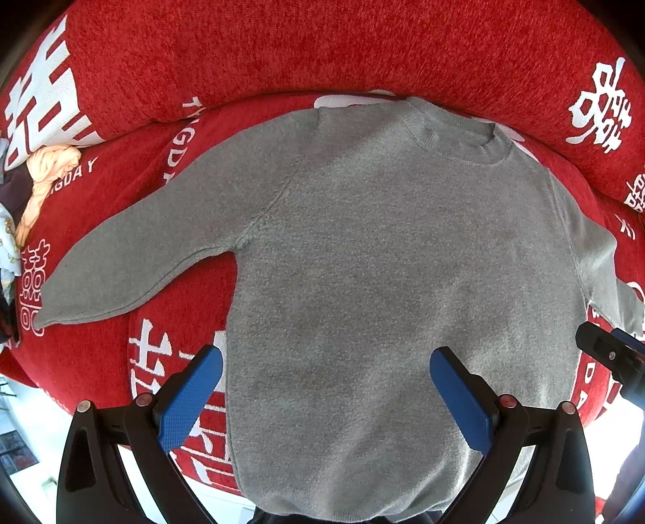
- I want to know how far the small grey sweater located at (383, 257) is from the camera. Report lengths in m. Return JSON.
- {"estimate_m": 0.204}
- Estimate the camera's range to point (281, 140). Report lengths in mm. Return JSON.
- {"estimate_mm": 229}
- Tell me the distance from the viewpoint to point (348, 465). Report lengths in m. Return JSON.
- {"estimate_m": 0.170}
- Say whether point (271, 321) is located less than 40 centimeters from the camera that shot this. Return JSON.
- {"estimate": true}
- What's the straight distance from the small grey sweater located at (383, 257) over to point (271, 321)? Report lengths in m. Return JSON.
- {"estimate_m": 0.106}
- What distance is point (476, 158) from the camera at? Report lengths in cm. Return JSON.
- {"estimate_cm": 23.0}
